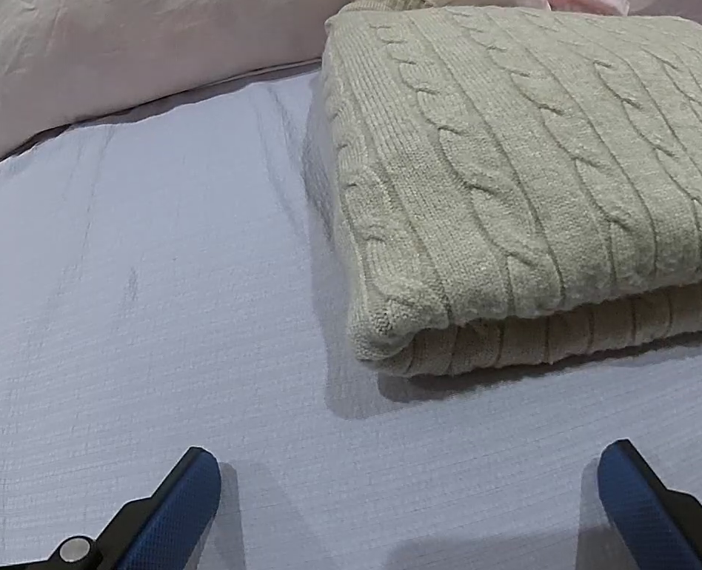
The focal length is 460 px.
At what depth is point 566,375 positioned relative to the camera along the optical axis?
117 millimetres

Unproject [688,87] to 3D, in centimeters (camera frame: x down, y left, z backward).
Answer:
(-6.9, -10.8, -11.1)

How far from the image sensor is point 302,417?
118mm

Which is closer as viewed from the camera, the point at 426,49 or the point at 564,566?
the point at 564,566

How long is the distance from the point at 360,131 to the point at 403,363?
64 millimetres

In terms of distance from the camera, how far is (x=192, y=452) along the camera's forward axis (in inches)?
4.08

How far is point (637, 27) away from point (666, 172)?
109 millimetres

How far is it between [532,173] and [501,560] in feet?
0.304

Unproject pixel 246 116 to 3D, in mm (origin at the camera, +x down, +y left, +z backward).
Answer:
(-86, 55, -220)

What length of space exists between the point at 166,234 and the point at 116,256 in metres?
0.023

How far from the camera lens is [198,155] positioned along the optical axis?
0.669ft

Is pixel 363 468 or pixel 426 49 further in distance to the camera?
pixel 426 49

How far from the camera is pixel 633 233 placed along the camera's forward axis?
92 millimetres

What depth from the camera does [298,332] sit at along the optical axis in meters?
0.136

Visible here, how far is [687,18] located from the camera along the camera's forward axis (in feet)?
0.843

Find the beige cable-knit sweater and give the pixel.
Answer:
(568,165)

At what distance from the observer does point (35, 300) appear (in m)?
0.159

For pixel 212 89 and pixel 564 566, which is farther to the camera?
pixel 212 89
